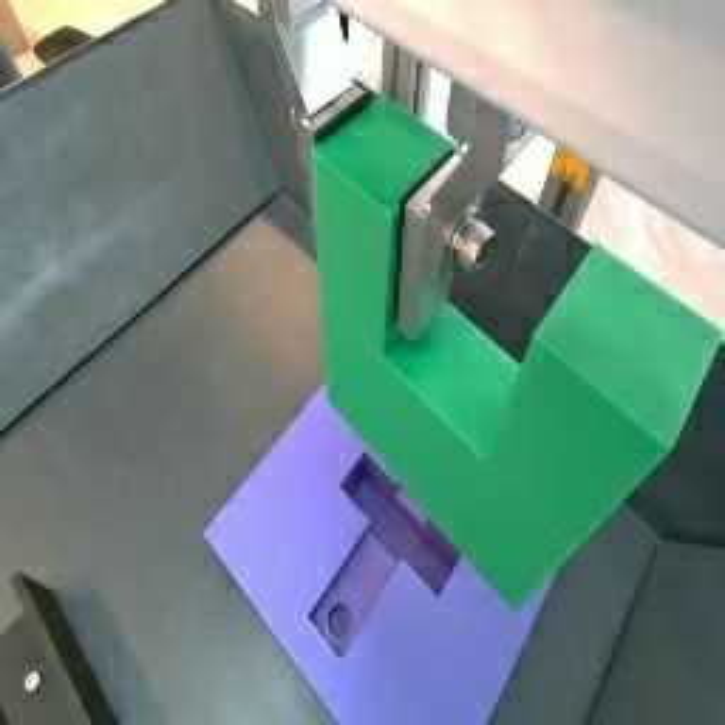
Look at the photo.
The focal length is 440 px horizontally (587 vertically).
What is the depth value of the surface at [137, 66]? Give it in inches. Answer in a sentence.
From the viewpoint of this photo, the surface at [137, 66] is 19.7 inches away.
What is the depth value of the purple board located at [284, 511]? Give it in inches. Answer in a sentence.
From the viewpoint of this photo, the purple board located at [284, 511] is 14.5 inches away.
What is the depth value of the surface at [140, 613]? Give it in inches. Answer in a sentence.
From the viewpoint of this photo, the surface at [140, 613] is 15.1 inches away.
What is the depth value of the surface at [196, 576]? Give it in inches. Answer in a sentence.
From the viewpoint of this photo, the surface at [196, 576] is 15.6 inches away.
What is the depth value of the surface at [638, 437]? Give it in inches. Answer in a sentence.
From the viewpoint of this photo, the surface at [638, 437] is 3.5 inches away.
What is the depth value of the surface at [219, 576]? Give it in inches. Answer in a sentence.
From the viewpoint of this photo, the surface at [219, 576] is 15.6 inches away.
